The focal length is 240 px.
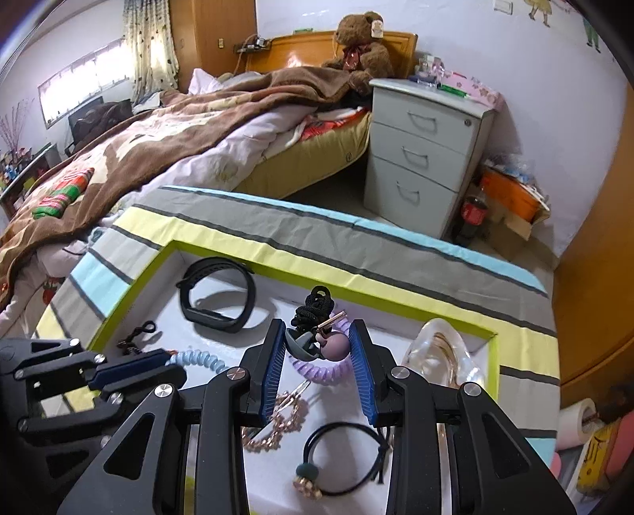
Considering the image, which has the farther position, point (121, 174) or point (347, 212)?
point (347, 212)

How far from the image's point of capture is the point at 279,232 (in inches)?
9.47

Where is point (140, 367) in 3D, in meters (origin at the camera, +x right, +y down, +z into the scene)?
(-0.100, 0.058, 0.104)

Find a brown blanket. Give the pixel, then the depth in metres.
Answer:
[158, 134], 0.721 metres

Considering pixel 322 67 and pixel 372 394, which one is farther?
pixel 322 67

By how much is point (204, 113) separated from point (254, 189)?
0.619m

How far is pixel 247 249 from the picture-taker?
0.747 feet

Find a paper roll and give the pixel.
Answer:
(578,424)

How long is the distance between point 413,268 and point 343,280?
0.066 meters

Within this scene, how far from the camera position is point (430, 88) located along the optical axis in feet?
2.032

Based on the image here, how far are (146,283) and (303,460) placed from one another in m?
0.183

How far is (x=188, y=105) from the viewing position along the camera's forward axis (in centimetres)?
101.2

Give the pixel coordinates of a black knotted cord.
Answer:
(337, 347)

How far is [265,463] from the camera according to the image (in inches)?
4.37

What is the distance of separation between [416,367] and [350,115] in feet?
3.003

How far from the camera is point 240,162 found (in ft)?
1.776

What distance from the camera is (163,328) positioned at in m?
0.170

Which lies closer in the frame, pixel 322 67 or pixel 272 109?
pixel 272 109

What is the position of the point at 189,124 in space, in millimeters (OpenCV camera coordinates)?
(-501, -563, 761)

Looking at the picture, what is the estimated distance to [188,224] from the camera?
0.256 m
